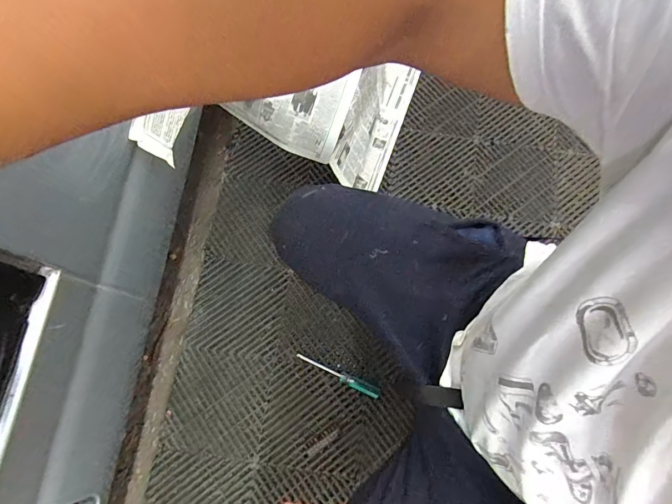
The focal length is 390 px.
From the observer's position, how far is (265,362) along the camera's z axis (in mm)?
832

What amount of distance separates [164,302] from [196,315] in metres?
0.079

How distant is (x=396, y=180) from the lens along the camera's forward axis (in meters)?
0.967

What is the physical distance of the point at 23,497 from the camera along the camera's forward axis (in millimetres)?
415

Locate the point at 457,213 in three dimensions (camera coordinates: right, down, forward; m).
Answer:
(0.293, -0.093, 0.945)

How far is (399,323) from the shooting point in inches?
21.17

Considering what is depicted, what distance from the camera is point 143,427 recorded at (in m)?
0.806

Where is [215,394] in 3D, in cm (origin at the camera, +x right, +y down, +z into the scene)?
(-25.1, 29.8, 81.7)

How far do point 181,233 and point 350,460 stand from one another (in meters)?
0.615

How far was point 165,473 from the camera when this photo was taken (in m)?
0.782

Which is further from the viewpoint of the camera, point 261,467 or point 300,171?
point 300,171

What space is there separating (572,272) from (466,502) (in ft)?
1.225

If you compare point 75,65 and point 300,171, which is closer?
point 75,65

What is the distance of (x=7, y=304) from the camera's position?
331 millimetres

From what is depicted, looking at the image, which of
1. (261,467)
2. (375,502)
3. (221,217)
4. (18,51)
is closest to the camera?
(18,51)

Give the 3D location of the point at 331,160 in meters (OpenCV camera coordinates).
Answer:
(-0.010, -0.192, 0.817)

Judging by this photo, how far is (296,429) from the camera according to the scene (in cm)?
80.4

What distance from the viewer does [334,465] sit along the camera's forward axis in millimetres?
784

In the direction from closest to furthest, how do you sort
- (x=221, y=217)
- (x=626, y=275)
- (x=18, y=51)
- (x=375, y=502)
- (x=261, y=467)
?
(x=18, y=51), (x=626, y=275), (x=375, y=502), (x=261, y=467), (x=221, y=217)

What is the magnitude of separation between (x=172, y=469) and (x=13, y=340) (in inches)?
22.39

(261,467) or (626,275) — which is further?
(261,467)

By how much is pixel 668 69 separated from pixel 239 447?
2.817 ft

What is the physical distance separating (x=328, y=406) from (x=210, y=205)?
20.72 inches
